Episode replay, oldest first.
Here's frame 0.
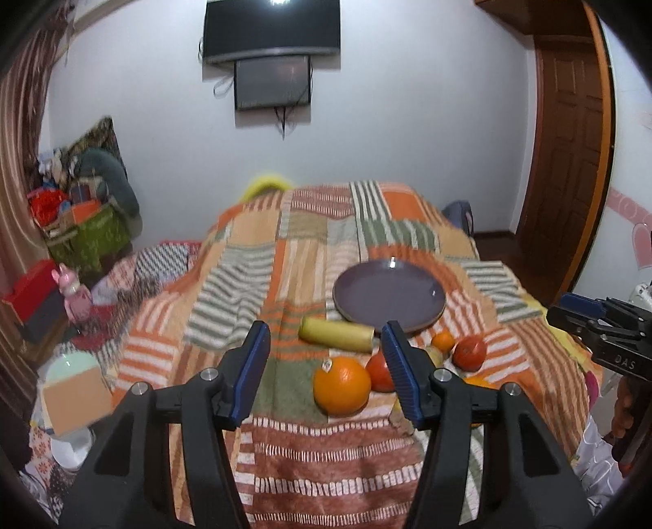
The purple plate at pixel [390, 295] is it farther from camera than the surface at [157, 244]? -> no
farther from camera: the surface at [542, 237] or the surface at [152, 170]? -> the surface at [542, 237]
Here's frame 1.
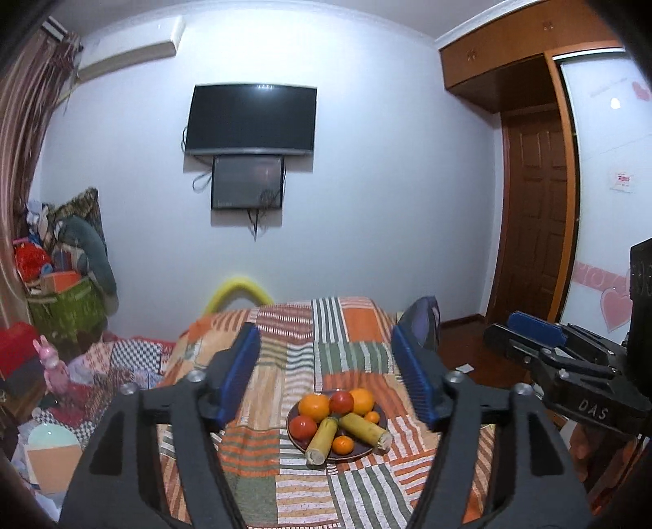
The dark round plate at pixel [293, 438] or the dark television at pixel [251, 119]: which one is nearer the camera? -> the dark round plate
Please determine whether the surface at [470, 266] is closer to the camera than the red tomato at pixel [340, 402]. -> no
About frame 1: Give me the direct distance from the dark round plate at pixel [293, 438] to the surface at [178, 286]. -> ~1280 millimeters
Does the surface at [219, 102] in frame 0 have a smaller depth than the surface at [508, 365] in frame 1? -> yes
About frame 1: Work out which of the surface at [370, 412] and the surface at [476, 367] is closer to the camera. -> the surface at [370, 412]
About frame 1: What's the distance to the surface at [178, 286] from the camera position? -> ~1322 millimeters
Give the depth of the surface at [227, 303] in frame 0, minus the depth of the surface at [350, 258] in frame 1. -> -1195 millimeters
